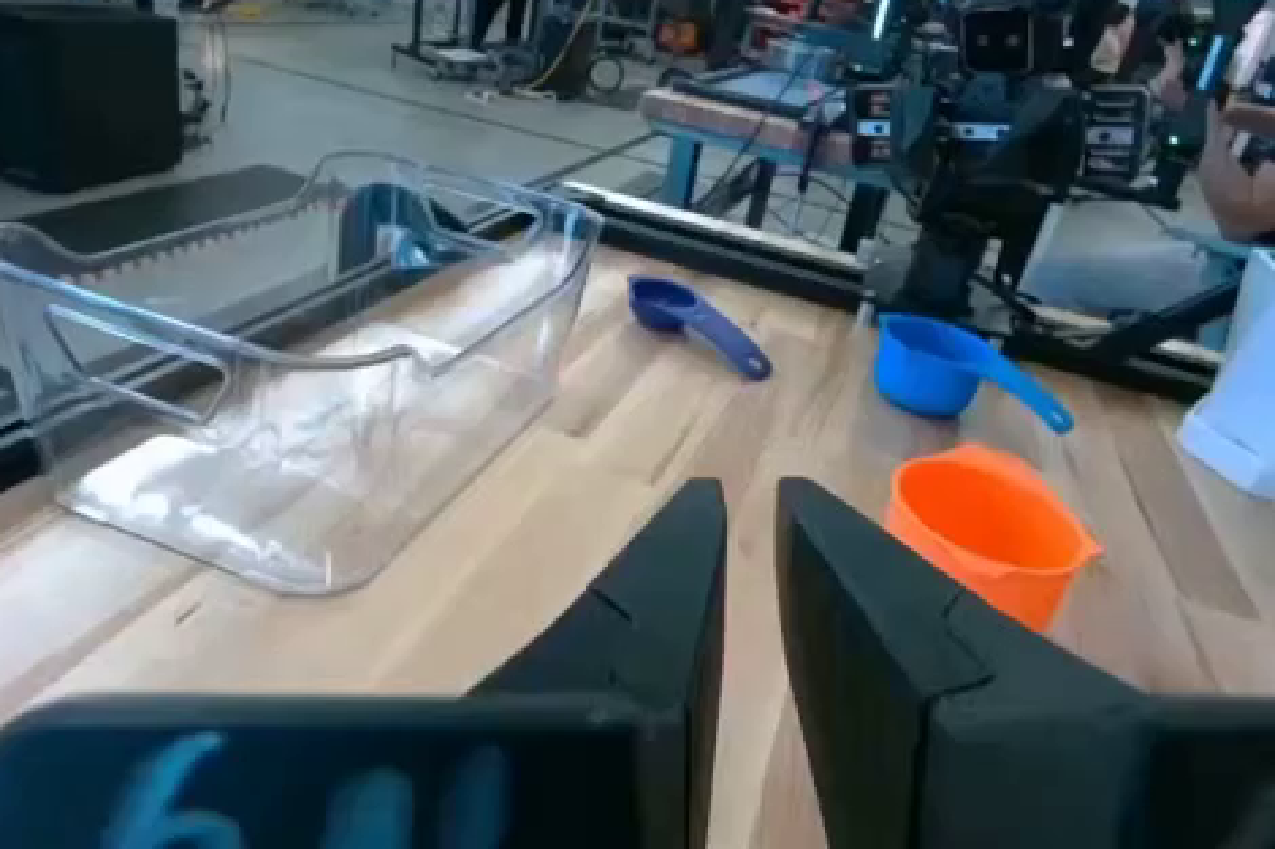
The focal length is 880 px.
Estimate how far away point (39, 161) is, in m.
2.69
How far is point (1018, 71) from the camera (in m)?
0.55
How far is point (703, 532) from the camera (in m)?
0.09
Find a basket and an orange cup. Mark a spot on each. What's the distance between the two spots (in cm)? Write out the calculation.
Basket: at (283, 364), depth ≈ 28.0 cm
Orange cup: at (977, 514), depth ≈ 41.3 cm
Gap across the image ≈ 27.6 cm
Depth gap = 41.3 - 28.0 = 13.3 cm
Total distance = sqrt(gap across the image^2 + depth gap^2) = sqrt(27.6^2 + 13.3^2) = 30.6 cm
